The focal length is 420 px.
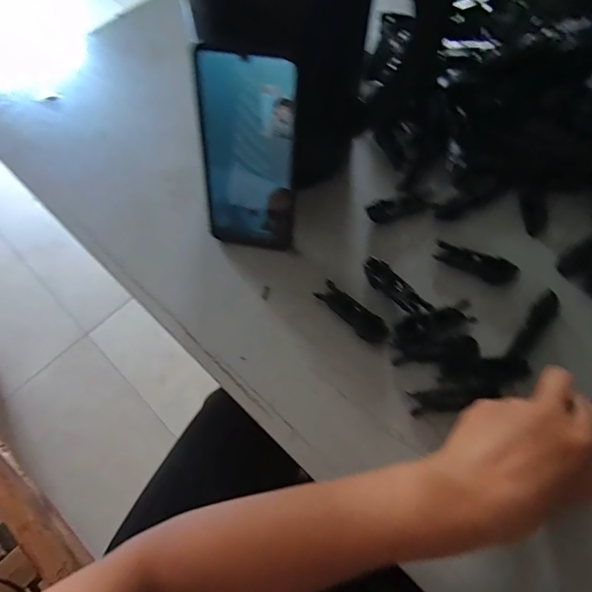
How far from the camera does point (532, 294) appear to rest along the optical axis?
38.4cm

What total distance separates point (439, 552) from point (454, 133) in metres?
0.37

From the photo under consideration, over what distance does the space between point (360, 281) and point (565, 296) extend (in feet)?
0.60

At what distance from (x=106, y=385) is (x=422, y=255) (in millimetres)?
789

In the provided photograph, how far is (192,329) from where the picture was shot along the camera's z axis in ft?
1.23

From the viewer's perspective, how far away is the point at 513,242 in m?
0.40

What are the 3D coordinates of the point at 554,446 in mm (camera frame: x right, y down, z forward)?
(151, 88, 248)

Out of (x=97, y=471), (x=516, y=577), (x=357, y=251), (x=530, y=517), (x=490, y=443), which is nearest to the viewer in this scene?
(x=530, y=517)

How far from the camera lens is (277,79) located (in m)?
0.30

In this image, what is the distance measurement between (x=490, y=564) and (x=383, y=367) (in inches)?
6.07

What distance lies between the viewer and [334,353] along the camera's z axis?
0.36 meters

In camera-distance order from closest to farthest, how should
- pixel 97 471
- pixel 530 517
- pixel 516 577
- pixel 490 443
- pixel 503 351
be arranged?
1. pixel 530 517
2. pixel 490 443
3. pixel 516 577
4. pixel 503 351
5. pixel 97 471

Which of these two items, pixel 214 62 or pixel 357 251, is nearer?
pixel 214 62

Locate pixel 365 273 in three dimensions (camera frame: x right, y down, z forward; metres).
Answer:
(0.064, -0.021, 0.392)

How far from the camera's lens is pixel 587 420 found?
0.892 feet

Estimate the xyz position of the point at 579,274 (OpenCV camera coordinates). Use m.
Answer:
(0.259, -0.020, 0.388)

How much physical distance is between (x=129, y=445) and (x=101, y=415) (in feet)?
0.30

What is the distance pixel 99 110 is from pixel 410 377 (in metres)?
0.52

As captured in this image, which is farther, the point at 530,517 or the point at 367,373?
the point at 367,373

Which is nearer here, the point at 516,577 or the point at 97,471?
the point at 516,577

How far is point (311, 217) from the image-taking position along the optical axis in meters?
0.41

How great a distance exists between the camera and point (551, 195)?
0.40 metres

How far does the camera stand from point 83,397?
912 mm
